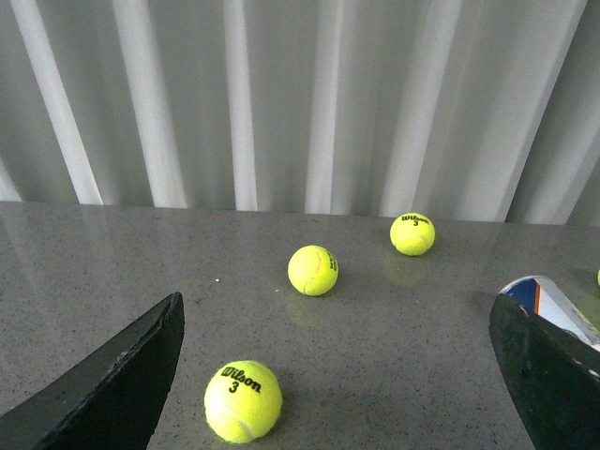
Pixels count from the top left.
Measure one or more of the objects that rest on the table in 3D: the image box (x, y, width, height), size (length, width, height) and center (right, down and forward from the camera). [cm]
- yellow tennis ball: [204, 361, 78, 82]; [6.4, 5.1, 6.0]; [-5.0, 16.3, 32.7] cm

